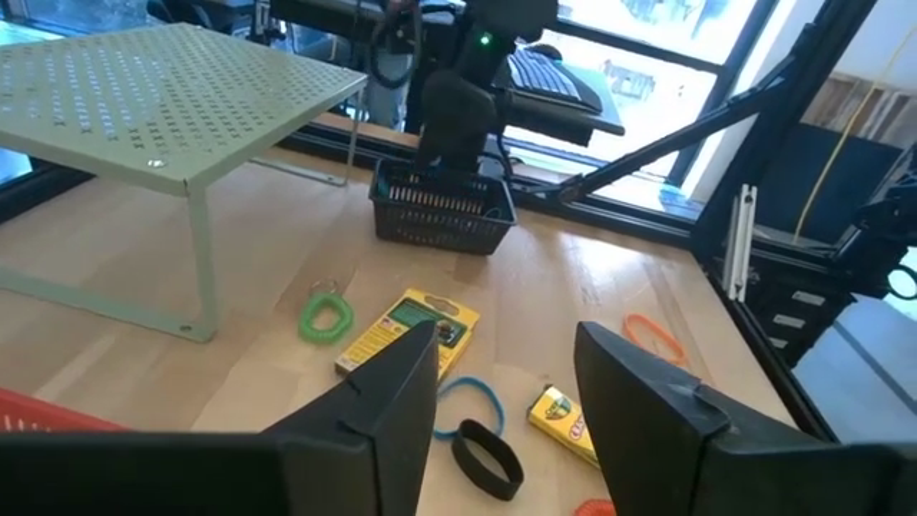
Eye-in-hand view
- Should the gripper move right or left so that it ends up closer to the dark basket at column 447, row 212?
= left
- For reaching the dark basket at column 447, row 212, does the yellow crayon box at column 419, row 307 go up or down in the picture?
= up
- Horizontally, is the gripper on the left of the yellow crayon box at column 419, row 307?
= no
